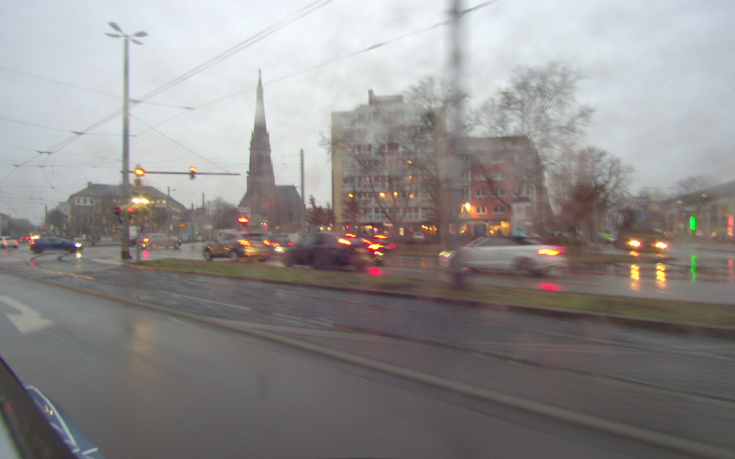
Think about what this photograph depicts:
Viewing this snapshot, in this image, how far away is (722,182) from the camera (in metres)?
57.1

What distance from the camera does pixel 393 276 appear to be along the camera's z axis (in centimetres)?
1327

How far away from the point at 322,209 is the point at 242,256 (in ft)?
92.9

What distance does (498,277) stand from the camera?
13.6 meters

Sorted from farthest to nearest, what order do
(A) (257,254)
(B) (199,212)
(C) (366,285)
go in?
(B) (199,212), (A) (257,254), (C) (366,285)

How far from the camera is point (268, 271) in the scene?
1408cm

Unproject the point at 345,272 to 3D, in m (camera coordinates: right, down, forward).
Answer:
(-0.58, 1.57, 13.74)

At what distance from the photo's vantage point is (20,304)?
28.4 feet

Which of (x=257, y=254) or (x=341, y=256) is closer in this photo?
(x=341, y=256)

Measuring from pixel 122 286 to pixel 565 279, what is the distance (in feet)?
44.1

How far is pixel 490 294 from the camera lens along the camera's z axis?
8334 mm

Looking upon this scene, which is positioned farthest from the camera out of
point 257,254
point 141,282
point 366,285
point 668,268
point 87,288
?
point 668,268

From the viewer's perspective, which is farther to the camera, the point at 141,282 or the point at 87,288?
the point at 141,282

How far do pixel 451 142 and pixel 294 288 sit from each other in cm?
542

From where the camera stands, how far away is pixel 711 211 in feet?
222

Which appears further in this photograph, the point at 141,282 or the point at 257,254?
the point at 257,254

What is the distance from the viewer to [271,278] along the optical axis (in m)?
11.9

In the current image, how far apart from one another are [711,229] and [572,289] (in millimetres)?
81395

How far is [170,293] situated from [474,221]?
173ft

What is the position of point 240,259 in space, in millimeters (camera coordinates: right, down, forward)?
(-5945, 1473, 18694)

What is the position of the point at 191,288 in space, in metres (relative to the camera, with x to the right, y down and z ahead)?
(-4.79, 1.66, 10.74)

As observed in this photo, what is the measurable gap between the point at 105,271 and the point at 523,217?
1075 inches

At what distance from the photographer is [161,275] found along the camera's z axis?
14.5m
